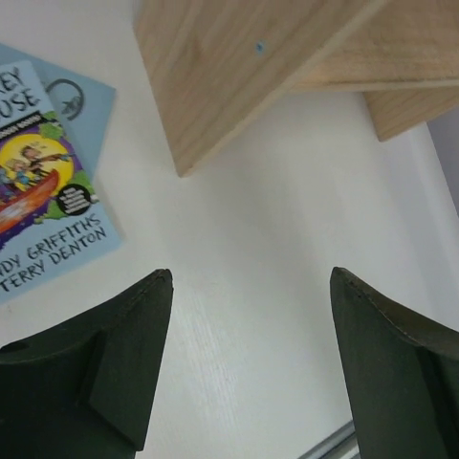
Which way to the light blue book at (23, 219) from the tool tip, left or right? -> Left.
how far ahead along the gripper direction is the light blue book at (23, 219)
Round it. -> 0.14m.
